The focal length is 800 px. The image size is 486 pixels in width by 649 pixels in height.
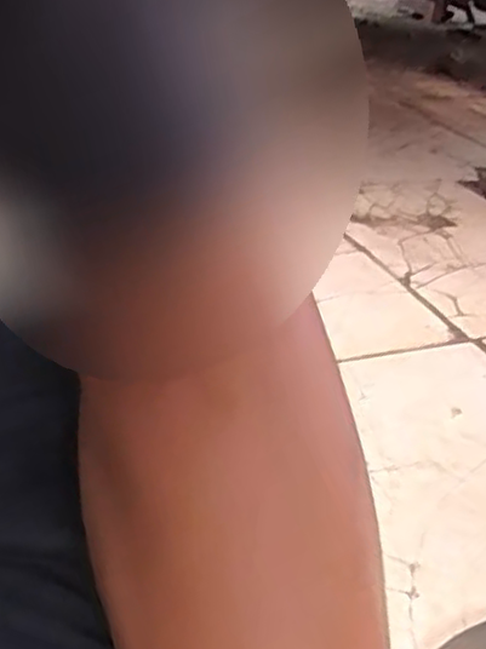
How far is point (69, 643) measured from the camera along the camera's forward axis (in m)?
0.254

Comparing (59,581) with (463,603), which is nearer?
(59,581)

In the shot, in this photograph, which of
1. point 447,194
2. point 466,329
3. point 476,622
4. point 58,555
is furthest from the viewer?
point 447,194

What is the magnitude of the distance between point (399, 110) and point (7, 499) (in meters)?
1.293

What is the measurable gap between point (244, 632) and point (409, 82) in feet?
4.824

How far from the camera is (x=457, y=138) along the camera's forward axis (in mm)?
1265

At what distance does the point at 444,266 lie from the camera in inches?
34.95

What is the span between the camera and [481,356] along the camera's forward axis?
0.731 m

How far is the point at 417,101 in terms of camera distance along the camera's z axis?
1489 mm

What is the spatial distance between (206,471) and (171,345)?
0.109 feet

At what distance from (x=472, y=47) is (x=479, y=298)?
3.587 ft

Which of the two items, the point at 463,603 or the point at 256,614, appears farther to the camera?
the point at 463,603

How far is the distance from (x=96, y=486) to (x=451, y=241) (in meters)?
0.778

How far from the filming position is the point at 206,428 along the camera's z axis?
0.203m

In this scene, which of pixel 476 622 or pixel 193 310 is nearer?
pixel 193 310

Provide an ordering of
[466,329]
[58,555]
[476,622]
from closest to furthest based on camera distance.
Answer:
[58,555] < [476,622] < [466,329]

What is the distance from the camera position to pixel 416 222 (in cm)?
101.6

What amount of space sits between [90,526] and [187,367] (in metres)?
0.070

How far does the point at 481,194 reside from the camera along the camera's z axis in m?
1.089

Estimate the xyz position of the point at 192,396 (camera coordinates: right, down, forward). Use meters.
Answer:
(-0.013, 0.018, 0.203)

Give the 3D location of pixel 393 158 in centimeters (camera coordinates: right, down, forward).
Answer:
(23.2, -25.6, 123.7)

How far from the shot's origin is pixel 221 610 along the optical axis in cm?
20.6

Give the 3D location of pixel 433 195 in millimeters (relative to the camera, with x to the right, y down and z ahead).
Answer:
(254, -172, 1070)
